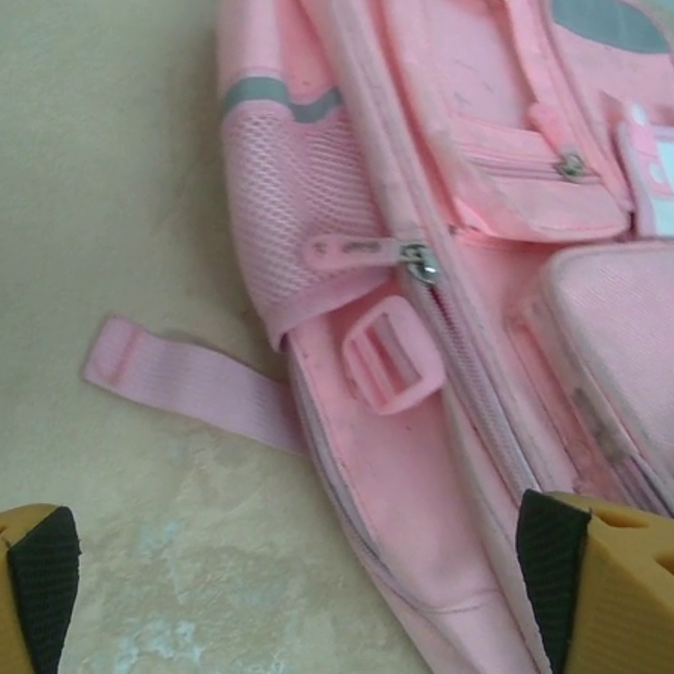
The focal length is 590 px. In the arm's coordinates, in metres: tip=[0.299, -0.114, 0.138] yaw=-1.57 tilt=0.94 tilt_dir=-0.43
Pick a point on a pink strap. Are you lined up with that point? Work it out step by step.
Pink strap: pixel (180, 378)
Where the gripper would land if lowered straight down: (108, 527)
Gap right in the image ≈ 0.019 m
Gap up in the image ≈ 0.052 m
Image right, in the arm's axes = (cos(yaw), sin(yaw)) = (cos(-1.57), sin(-1.57)) = (0.001, -1.000)
Image up, in the arm's axes = (-sin(yaw), cos(yaw)) = (1.000, 0.001)
Move = gap right * image right + gap up * image up = 0.019 * (0.001, -1.000) + 0.052 * (1.000, 0.001) = (0.052, -0.019) m
Target = tip + move = (0.299, -0.114) + (0.052, -0.019) = (0.351, -0.133) m
Length of the move = sqrt(0.052^2 + (-0.019)^2) = 0.055 m
Lined up (within 0.02 m)? 0.055 >= 0.02, so no
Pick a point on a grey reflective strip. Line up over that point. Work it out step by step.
Grey reflective strip: pixel (253, 89)
Where the gripper would land if lowered straight down: (108, 527)
Gap right in the image ≈ 0.019 m
Gap up in the image ≈ 0.147 m
Image right, in the arm's axes = (cos(yaw), sin(yaw)) = (cos(-1.57), sin(-1.57)) = (0.001, -1.000)
Image up, in the arm's axes = (-sin(yaw), cos(yaw)) = (1.000, 0.001)
Move = gap right * image right + gap up * image up = 0.019 * (0.001, -1.000) + 0.147 * (1.000, 0.001) = (0.147, -0.019) m
Target = tip + move = (0.299, -0.114) + (0.147, -0.019) = (0.446, -0.133) m
Length of the move = sqrt(0.147^2 + (-0.019)^2) = 0.148 m
Lined up to begin with (within 0.02 m)? 0.148 >= 0.02, so no
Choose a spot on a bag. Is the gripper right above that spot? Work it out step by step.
Bag: pixel (506, 261)
Where the gripper would land if lowered straight down: (108, 527)
Gap right in the image ≈ 0.125 m
Gap up in the image ≈ 0.099 m
Image right, in the arm's axes = (cos(yaw), sin(yaw)) = (cos(-1.57), sin(-1.57)) = (0.001, -1.000)
Image up, in the arm's axes = (-sin(yaw), cos(yaw)) = (1.000, 0.001)
Move = gap right * image right + gap up * image up = 0.125 * (0.001, -1.000) + 0.099 * (1.000, 0.001) = (0.099, -0.125) m
Target = tip + move = (0.299, -0.114) + (0.099, -0.125) = (0.398, -0.239) m
Length of the move = sqrt(0.099^2 + (-0.125)^2) = 0.159 m
Lined up (within 0.02 m)? 0.159 >= 0.02, so no
